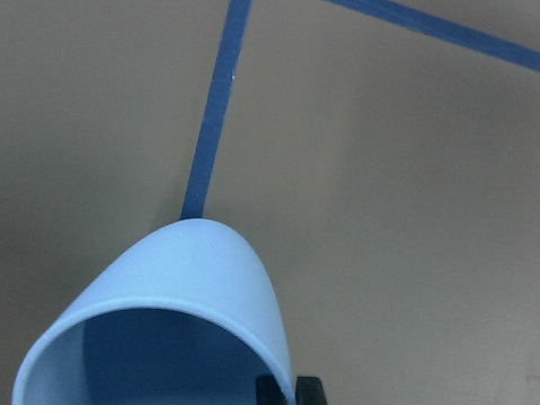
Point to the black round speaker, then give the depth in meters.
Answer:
not in view
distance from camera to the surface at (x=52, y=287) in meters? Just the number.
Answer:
0.232
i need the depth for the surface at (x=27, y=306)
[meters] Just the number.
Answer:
0.230
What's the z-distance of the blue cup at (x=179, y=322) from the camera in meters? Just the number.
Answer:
0.237
